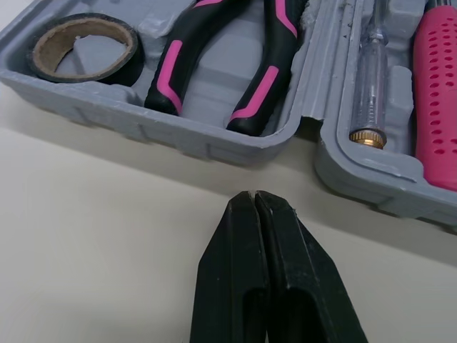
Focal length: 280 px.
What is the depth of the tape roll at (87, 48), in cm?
11.2
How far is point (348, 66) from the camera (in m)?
0.11
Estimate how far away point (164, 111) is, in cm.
10.4
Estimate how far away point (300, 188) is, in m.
0.11
